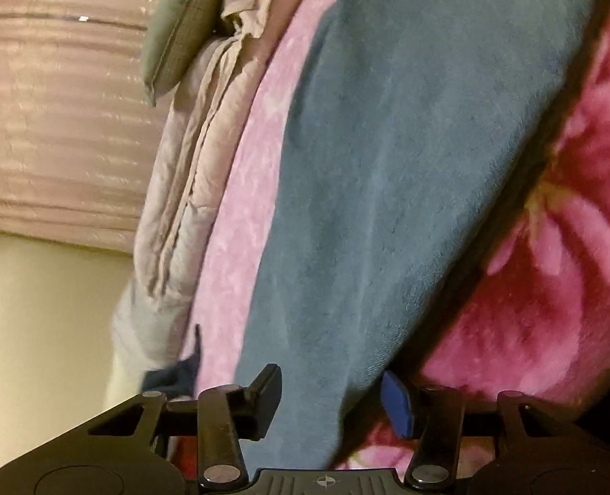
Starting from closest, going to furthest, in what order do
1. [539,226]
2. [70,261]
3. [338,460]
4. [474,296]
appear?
1. [539,226]
2. [474,296]
3. [338,460]
4. [70,261]

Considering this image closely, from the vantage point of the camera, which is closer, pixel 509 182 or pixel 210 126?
pixel 509 182

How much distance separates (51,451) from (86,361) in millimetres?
1761

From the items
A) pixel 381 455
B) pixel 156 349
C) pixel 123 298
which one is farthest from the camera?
pixel 123 298

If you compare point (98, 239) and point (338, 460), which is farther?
point (98, 239)

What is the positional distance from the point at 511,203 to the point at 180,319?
0.967 meters

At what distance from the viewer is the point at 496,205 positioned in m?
0.122

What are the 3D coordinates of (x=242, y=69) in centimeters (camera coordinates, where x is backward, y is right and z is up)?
(-65.4, -12.9, 36.6)

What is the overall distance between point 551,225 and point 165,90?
2.606ft

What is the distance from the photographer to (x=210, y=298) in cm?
72.3

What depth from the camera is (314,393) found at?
8.59 inches

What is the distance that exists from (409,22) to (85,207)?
2183 millimetres

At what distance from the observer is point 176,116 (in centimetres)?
73.6

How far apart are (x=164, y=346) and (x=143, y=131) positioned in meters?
1.303

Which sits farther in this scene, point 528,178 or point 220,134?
point 220,134

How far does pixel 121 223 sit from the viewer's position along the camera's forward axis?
1998 mm

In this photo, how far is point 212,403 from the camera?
8.5 cm

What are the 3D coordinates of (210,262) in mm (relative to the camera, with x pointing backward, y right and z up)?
(-797, -217, -33)

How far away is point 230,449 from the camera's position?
6.3 centimetres

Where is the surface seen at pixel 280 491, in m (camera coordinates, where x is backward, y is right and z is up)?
(-0.050, -0.005, -0.041)

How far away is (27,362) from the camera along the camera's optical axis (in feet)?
4.073

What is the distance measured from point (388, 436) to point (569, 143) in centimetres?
15.6

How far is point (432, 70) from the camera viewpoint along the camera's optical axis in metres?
0.167
